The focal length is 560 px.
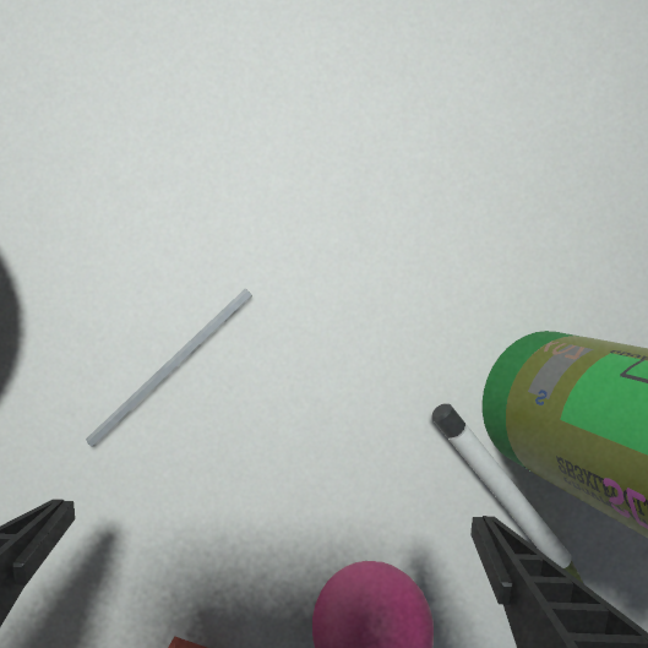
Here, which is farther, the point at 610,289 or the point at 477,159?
the point at 610,289

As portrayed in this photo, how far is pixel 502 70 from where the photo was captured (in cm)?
19.8

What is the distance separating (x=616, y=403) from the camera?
6.08 inches

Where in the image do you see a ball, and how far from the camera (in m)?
[372,616], 0.169 m

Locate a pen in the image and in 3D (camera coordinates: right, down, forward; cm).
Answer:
(502,486), at (6.6, 6.0, 20.7)

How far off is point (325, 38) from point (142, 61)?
0.189 ft

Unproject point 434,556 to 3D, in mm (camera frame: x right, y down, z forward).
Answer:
(42, 88, 212)

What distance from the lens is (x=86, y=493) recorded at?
6.82 inches

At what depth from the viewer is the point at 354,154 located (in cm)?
18.6

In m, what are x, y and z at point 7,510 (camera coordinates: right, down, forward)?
(-0.095, 0.056, 0.167)

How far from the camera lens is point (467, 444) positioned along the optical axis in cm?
20.1

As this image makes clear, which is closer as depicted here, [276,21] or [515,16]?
[276,21]

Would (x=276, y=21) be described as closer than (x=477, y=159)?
Yes

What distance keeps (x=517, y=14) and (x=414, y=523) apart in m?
0.187

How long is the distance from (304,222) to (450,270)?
5.6cm

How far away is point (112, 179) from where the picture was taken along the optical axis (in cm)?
16.5

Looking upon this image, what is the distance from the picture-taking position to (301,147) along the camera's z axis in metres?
0.180

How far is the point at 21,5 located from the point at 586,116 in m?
0.191

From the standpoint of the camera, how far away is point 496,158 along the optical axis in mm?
201
